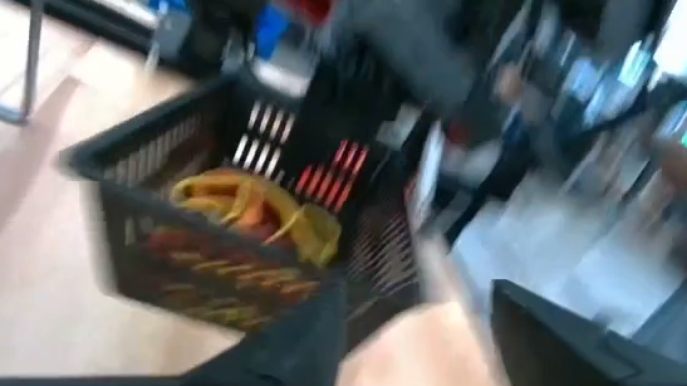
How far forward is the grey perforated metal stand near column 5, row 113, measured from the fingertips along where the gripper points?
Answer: 25 centimeters
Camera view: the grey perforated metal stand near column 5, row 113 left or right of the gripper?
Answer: Left
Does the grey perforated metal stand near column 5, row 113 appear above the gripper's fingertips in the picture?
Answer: Yes
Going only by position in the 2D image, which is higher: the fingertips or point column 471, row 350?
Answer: The fingertips
